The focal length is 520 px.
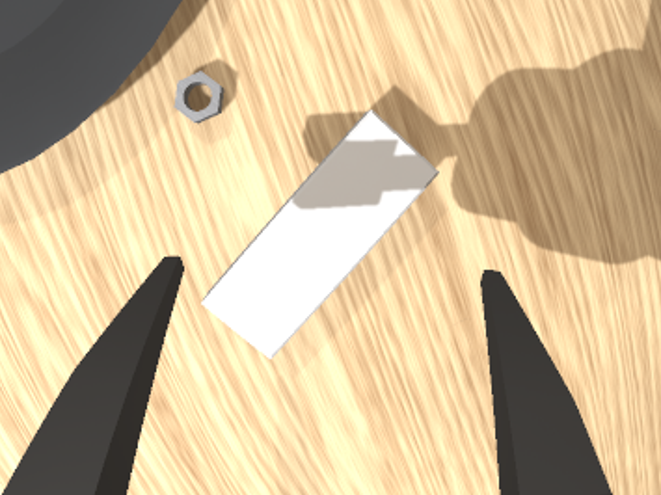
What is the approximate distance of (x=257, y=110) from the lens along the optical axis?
18.3 cm

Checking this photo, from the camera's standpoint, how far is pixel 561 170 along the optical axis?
0.194 meters

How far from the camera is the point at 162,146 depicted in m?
0.184

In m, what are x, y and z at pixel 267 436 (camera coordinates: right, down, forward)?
(-0.027, 0.080, 0.209)

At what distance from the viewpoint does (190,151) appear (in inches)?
7.28

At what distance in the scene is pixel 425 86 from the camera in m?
0.185

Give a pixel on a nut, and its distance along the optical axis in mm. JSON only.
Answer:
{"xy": [185, 92], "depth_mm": 174}

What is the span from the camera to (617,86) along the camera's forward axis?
188 mm

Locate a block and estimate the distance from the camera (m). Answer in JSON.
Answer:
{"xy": [321, 235], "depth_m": 0.176}

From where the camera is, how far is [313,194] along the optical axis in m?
0.174

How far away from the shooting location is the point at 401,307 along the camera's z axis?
20.1cm
